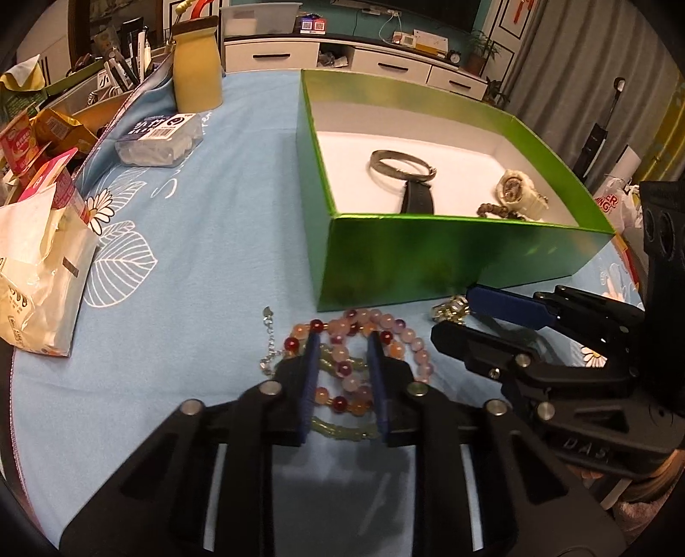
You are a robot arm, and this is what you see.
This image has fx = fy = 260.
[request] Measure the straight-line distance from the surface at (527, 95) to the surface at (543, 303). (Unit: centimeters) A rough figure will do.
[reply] Roughly 282 cm
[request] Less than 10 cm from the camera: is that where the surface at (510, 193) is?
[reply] No
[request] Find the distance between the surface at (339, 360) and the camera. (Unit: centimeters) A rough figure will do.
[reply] Roughly 12 cm
